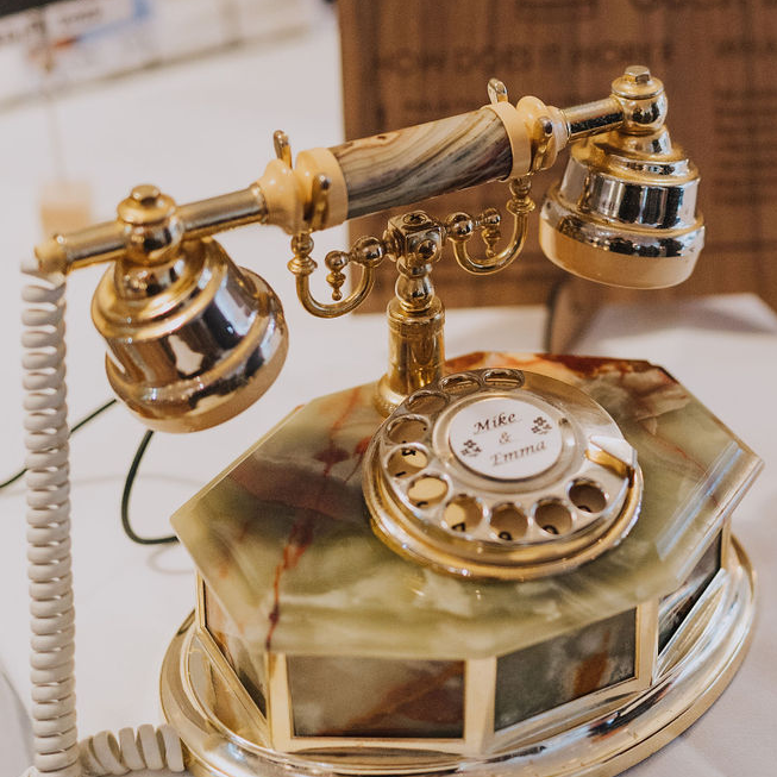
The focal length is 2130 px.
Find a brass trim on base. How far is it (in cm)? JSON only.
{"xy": [457, 774], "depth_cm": 70.0}
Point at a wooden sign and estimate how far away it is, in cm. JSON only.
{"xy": [727, 10], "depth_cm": 93.6}
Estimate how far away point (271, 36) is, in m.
1.328
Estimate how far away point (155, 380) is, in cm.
64.9
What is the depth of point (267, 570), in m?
0.690
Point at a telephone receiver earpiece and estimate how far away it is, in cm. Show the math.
Position in the image: (627, 200)
Edges: (613, 286), (645, 68)
Apparent size = sqrt((645 - 613)^2 + (286 - 68)^2) = 220 px
Physical size: about 7.7 cm
Distance = focal length * physical size / apparent size = 2130 * 7.7 / 220 = 74.5 cm
